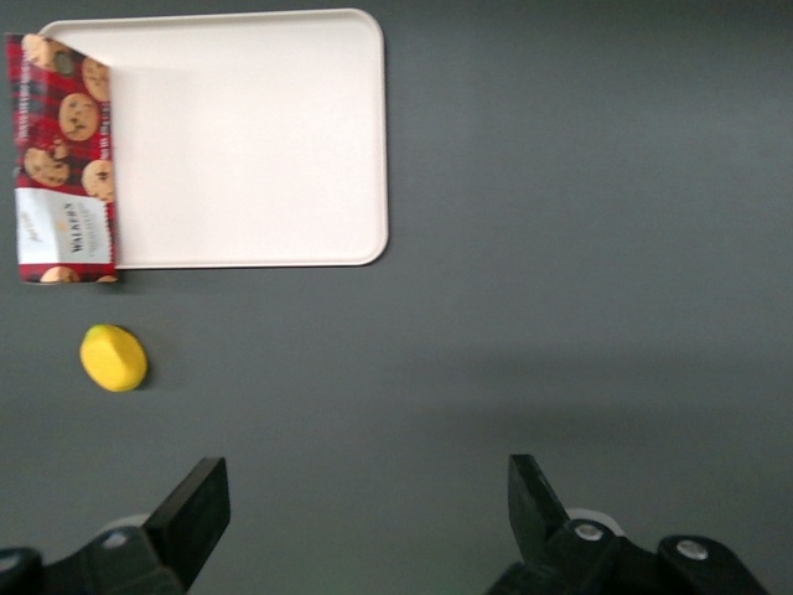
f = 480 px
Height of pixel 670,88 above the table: 0.0 centimeters.
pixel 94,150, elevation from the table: 2.3 centimeters.
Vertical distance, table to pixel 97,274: 3.8 centimeters.
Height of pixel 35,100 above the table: 8.6 centimeters.
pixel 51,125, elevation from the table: 7.2 centimeters.
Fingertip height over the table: 39.5 centimeters.
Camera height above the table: 54.7 centimeters.
